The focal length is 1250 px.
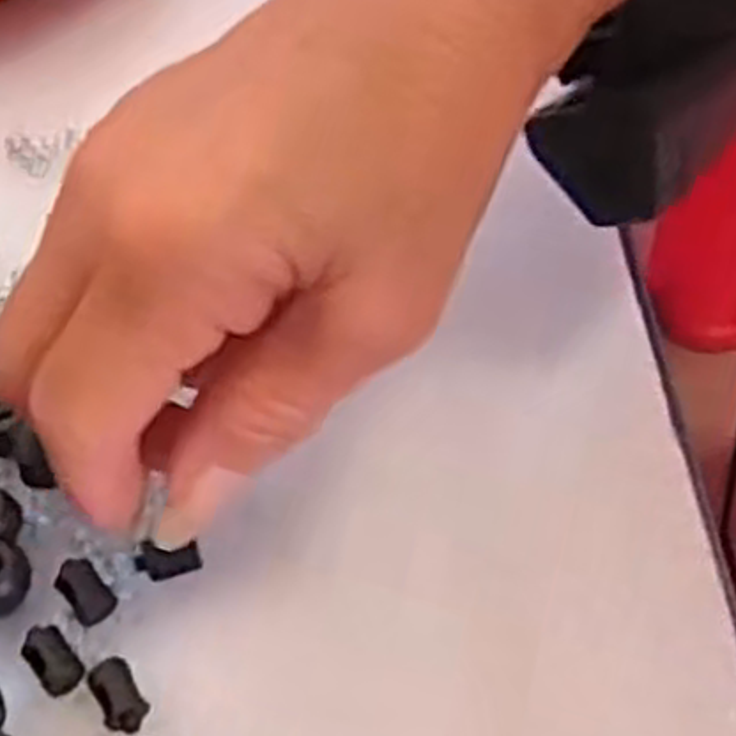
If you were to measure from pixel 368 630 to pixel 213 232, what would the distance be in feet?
0.38

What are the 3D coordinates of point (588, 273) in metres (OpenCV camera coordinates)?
(0.053, -0.024, 0.319)

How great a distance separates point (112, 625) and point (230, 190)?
11.6 centimetres

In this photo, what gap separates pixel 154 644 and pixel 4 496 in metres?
0.05

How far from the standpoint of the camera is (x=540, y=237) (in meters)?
0.32

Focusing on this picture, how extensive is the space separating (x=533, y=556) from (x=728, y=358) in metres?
1.01

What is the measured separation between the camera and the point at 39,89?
0.37 metres

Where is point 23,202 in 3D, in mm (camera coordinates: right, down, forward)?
(-97, -47, 343)

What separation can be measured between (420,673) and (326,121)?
129 mm

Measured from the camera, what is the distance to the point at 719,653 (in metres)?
0.27

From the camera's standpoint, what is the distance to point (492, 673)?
0.922 ft

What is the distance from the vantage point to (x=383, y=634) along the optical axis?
0.938 feet

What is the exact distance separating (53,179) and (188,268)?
0.16 metres

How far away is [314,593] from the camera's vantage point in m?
0.29

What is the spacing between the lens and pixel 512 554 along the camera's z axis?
0.29 m

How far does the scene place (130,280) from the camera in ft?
0.68

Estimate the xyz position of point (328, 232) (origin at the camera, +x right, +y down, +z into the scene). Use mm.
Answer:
(-7, -23, 214)

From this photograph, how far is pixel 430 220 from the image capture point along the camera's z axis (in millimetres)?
221
